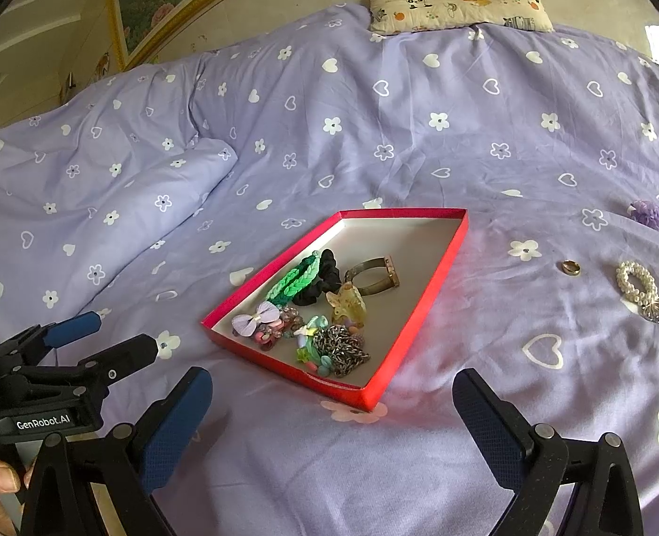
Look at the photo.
[INFO] pixel <183, 110> camera depth: 791 mm
[INFO] pixel <376, 336> distance from viewpoint: 237 mm
[INFO] larger camera distance pixel <163, 278> or pixel <128, 473>: pixel <163, 278>
[INFO] pixel <323, 360> distance from viewpoint: 212 mm
[INFO] pixel <464, 194> depth from viewpoint: 410 mm
[INFO] pixel <264, 413> camera range: 163 mm
